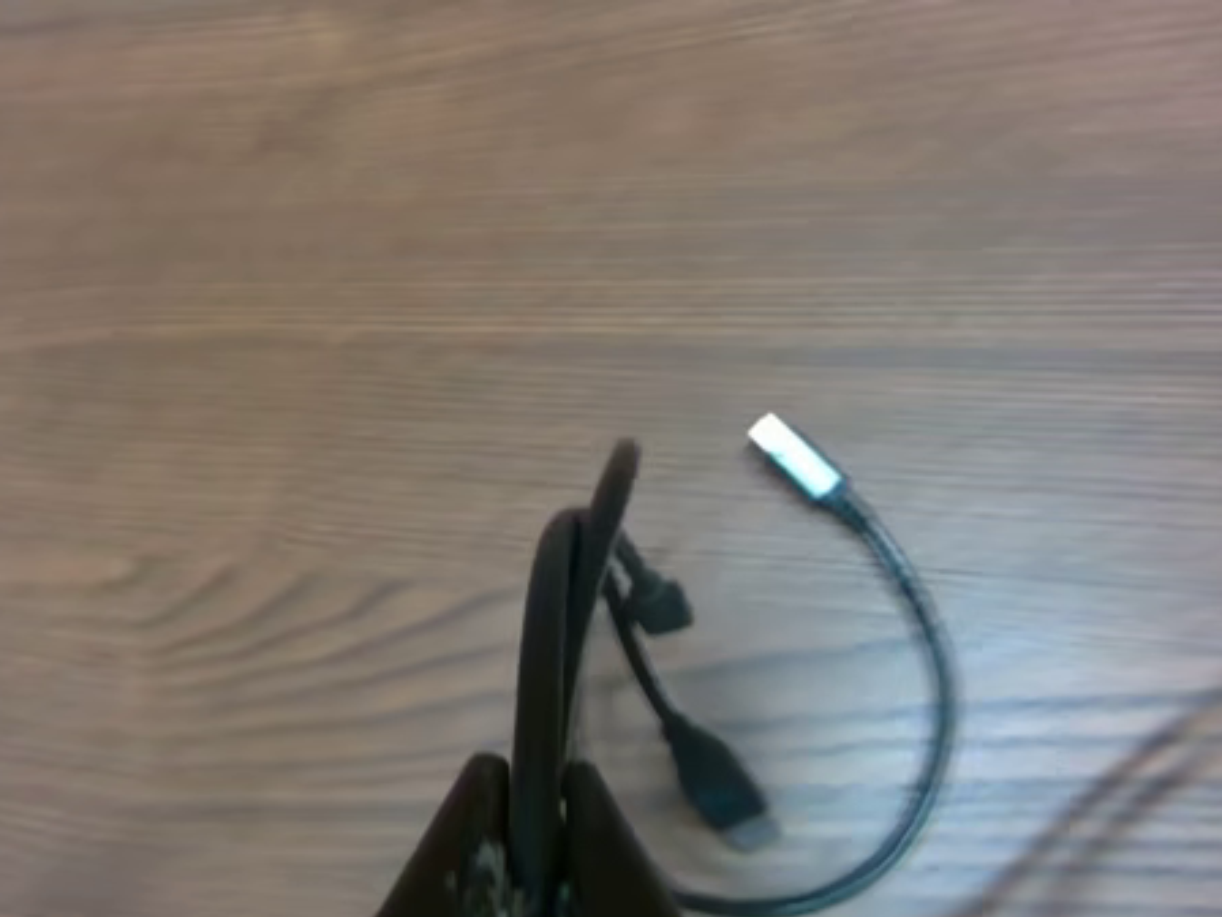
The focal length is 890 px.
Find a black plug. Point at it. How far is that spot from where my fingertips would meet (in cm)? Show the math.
Where the fingertips would meet: at (540, 804), depth ≈ 9.5 cm
Black plug: at (719, 787), depth ≈ 25.0 cm
Forward = object depth - fingertip depth = 25.0 - 9.5 = 15.5 cm
Right of the fingertips ≈ 4.9 cm
Down from the fingertips ≈ 5.0 cm
Distance = √(forward² + right² + down²) = √(15.5² + 4.9² + 5.0²) = 17.0 cm
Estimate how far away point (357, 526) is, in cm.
30.3
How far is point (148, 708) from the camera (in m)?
0.297
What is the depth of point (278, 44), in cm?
39.2
